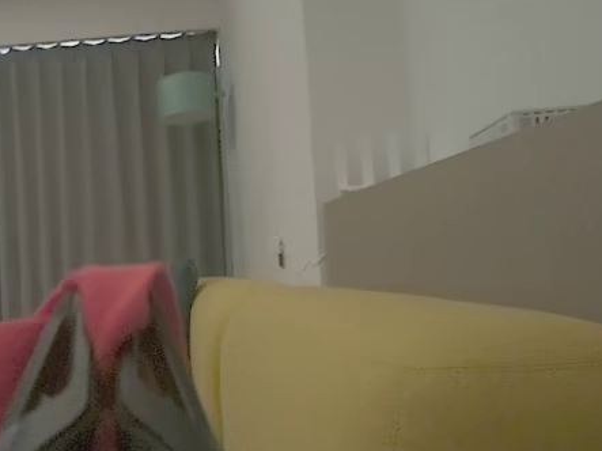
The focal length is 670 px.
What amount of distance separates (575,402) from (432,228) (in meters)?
0.658

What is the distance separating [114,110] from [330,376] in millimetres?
3385

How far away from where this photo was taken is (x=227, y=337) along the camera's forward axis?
155.3 cm

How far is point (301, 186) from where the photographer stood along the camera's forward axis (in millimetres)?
2118

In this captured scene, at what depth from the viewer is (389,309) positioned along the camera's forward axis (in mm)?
831

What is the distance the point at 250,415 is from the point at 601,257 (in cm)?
54.3

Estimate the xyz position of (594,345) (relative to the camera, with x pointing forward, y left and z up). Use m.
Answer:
(0.619, -0.227, -0.098)

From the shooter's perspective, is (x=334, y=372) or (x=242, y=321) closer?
(x=334, y=372)

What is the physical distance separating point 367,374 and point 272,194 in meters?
1.950

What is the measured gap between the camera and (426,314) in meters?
0.735

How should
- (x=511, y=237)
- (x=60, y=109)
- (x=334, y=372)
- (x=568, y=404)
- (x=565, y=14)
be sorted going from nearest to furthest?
(x=568, y=404), (x=334, y=372), (x=511, y=237), (x=565, y=14), (x=60, y=109)

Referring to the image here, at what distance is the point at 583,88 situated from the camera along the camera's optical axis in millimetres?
1310

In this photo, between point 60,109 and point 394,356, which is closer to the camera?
point 394,356

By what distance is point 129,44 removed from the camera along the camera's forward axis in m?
3.858

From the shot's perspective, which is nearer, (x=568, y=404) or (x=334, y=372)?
(x=568, y=404)

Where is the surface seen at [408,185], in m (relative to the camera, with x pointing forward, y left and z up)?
(1.334, -0.184, 0.071)

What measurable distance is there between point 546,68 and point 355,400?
97.2 centimetres

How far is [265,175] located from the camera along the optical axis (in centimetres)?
265.1

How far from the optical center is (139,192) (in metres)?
3.786

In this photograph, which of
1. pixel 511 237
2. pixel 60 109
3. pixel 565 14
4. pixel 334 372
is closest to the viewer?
pixel 334 372

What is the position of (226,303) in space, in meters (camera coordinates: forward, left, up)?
(1.831, 0.199, -0.212)

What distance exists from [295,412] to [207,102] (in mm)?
2729

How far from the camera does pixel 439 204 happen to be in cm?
120.5
